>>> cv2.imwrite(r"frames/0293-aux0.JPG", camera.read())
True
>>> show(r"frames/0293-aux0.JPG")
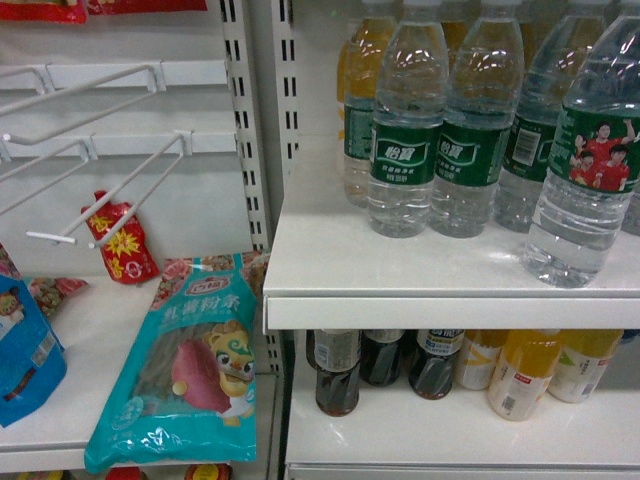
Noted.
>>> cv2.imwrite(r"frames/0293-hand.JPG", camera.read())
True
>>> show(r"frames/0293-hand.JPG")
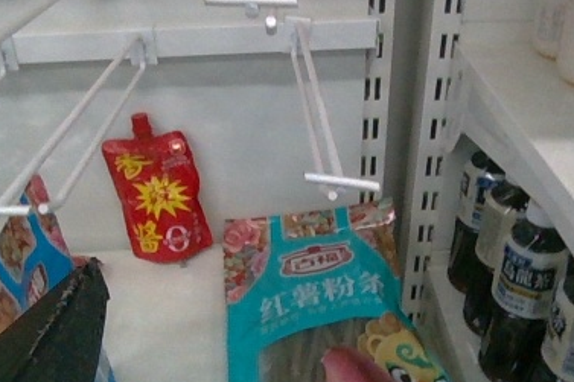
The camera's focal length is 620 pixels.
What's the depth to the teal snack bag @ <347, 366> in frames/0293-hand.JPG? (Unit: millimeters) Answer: 505 millimeters.
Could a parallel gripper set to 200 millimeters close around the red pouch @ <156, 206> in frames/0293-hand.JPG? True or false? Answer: true
